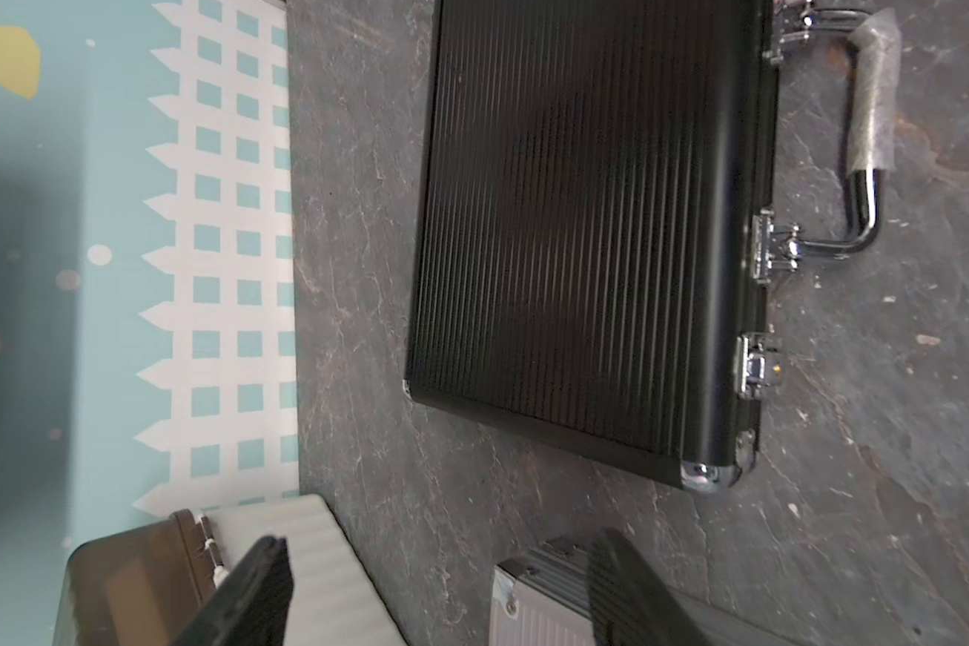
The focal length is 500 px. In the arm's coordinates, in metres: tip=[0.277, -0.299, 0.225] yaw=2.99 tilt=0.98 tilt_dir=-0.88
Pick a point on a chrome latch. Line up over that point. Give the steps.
Chrome latch: pixel (758, 348)
Spot straight below the gripper: (742, 443)
Error right in the image ≈ 0.007 m
Error up in the image ≈ 0.036 m
Image right, in the arm's axes = (cos(yaw), sin(yaw)) = (cos(2.99), sin(2.99)) = (-0.989, 0.151)
Image up, in the arm's axes = (-sin(yaw), cos(yaw)) = (-0.151, -0.989)
Move = error right * image right + error up * image up = 0.007 * (-0.989, 0.151) + 0.036 * (-0.151, -0.989) = (-0.012, -0.035) m
Target = tip + move = (0.277, -0.299) + (-0.012, -0.035) = (0.265, -0.334) m
Distance to move = sqrt((-0.012)^2 + (-0.035)^2) = 0.037 m
Lined up already (within 0.02 m)? 0.037 >= 0.02, so no
